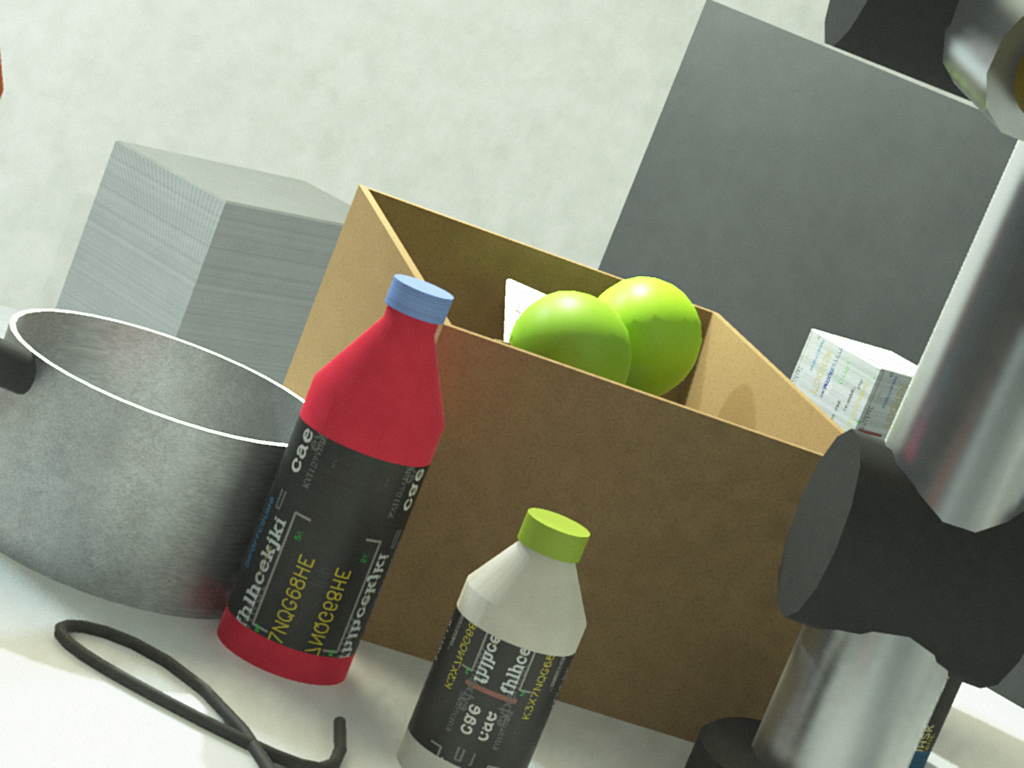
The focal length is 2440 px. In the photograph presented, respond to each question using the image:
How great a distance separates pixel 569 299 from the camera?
1.449 meters

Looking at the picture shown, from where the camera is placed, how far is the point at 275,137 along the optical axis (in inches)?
186.55

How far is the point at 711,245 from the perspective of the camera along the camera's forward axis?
1.831m

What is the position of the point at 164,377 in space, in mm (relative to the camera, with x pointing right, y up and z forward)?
(-187, 3, 1307)

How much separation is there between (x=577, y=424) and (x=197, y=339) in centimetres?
276.7

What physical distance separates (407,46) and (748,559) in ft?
11.862

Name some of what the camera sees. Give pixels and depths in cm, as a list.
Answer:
- bottle (342, 496): 113.6 cm

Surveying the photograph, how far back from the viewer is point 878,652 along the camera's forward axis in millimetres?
1161

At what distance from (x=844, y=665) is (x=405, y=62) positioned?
3.740 metres

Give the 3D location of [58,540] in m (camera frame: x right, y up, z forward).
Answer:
(-0.216, -0.074, 1.159)

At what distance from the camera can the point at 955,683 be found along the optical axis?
1391 millimetres

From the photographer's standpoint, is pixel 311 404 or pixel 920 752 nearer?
pixel 311 404

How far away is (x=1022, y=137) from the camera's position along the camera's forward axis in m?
1.009

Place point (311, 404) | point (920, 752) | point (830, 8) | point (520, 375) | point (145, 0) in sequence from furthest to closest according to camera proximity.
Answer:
point (145, 0) → point (920, 752) → point (520, 375) → point (311, 404) → point (830, 8)

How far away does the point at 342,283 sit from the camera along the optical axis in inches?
59.72

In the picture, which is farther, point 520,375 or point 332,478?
point 520,375

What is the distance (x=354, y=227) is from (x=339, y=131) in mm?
3288

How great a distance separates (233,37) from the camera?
4626mm
